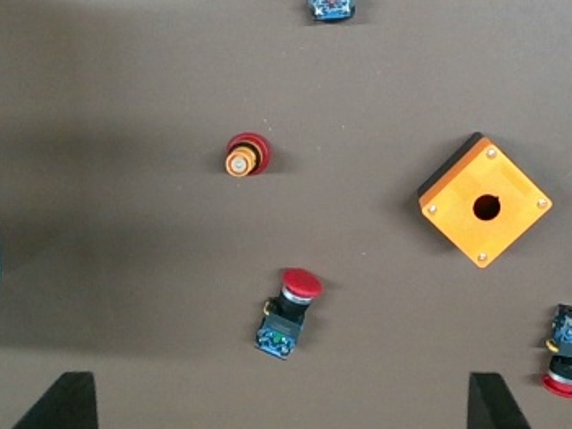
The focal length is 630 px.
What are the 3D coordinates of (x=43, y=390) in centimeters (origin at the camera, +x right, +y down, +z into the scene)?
(-24.3, 17.7, 66.5)

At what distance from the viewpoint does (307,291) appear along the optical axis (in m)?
0.569

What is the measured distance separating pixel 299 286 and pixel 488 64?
25.3cm

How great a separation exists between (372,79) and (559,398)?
0.356m

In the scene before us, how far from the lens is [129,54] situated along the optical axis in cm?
55.4

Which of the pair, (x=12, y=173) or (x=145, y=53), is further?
(x=12, y=173)

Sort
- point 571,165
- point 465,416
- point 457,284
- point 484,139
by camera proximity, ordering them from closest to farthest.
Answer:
point 484,139
point 571,165
point 457,284
point 465,416

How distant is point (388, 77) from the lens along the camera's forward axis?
0.530 metres

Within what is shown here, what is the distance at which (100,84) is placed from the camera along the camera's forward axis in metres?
0.565

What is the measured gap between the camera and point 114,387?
0.654 meters

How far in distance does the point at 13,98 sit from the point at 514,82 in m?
0.441

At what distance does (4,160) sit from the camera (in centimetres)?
59.8

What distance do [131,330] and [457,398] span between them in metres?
0.323

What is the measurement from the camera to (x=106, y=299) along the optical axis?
627 millimetres

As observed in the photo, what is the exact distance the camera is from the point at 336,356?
0.613 m

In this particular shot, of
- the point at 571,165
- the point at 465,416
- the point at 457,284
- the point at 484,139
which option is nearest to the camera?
the point at 484,139

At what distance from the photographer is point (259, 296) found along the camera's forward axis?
1.986ft

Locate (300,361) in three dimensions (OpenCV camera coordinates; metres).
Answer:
(0.015, 0.141, 0.620)

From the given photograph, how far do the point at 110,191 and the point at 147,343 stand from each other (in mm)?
154

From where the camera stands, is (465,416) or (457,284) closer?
(457,284)

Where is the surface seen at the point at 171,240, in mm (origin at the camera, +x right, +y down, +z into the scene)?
(-105, 24, 600)

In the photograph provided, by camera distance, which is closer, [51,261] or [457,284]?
[457,284]

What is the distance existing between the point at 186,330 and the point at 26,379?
0.582 feet
